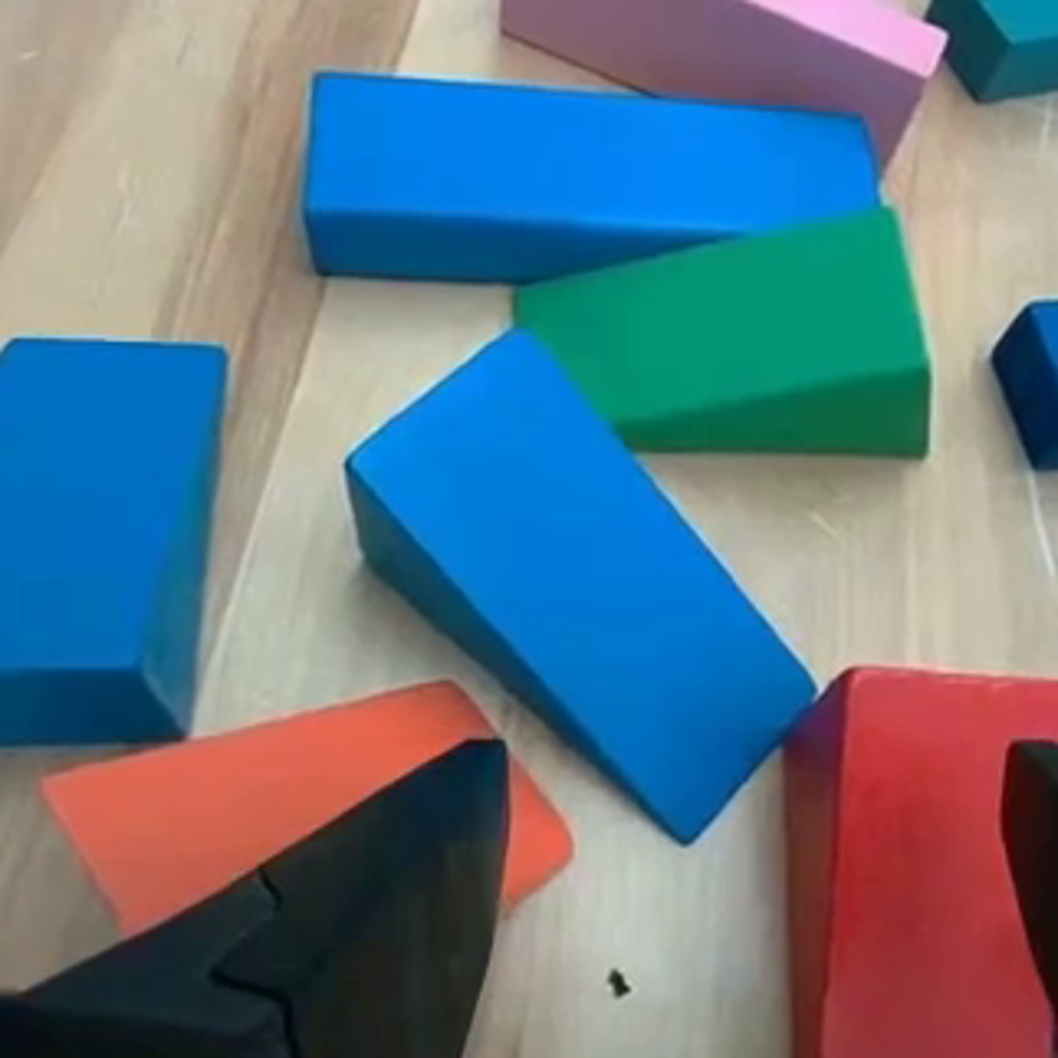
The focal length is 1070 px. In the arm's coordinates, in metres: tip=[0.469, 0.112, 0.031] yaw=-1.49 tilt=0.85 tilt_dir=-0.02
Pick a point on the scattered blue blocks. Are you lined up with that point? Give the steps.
Scattered blue blocks: pixel (570, 576)
Where the gripper would land if it went straight down: (711, 850)
Offset right in the picture ≈ -0.020 m
Offset up in the picture ≈ 0.029 m
Picture right, in the arm's axes = (cos(yaw), sin(yaw)) = (cos(-1.49), sin(-1.49)) = (0.081, -0.997)
Picture up, in the arm's axes = (-sin(yaw), cos(yaw)) = (0.997, 0.081)
Move = offset right × picture right + offset up × picture up = -0.020 × (0.081, -0.997) + 0.029 × (0.997, 0.081) = (0.027, 0.022) m
Target = tip + move = (0.469, 0.112) + (0.027, 0.022) = (0.496, 0.134) m
Distance to move = √(0.027² + 0.022²) = 0.035 m
Lined up (within 0.02 m)? 0.035 ≥ 0.02, so no
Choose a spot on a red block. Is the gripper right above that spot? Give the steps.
Red block: pixel (921, 905)
Where the gripper would land if it went straight down: (711, 850)
Offset right in the picture ≈ 0.022 m
Offset up in the picture ≈ -0.010 m
Picture right, in the arm's axes = (cos(yaw), sin(yaw)) = (cos(-1.49), sin(-1.49)) = (0.081, -0.997)
Picture up, in the arm's axes = (-sin(yaw), cos(yaw)) = (0.997, 0.081)
Move = offset right × picture right + offset up × picture up = 0.022 × (0.081, -0.997) + (-0.010) × (0.997, 0.081) = (-0.008, -0.023) m
Target = tip + move = (0.469, 0.112) + (-0.008, -0.023) = (0.461, 0.089) m
Distance to move = √((-0.008)² + (-0.023)²) = 0.024 m
Lined up (within 0.02 m)? 0.024 ≥ 0.02, so no
